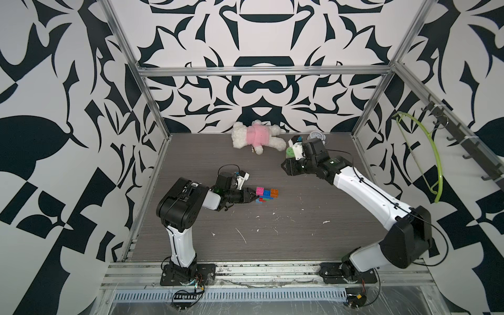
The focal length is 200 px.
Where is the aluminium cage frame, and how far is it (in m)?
(406, 286), 0.735 m
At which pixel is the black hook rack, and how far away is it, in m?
(487, 164), 0.561 m
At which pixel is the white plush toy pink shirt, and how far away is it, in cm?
(257, 135), 109.8 cm
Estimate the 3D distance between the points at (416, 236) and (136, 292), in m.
0.89
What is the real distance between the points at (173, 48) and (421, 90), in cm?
102.8
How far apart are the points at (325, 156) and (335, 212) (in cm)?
41.4
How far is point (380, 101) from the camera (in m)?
1.06
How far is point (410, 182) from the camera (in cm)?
84.9
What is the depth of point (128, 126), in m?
0.91
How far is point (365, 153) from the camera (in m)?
1.20
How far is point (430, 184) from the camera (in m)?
0.73
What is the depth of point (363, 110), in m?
1.14
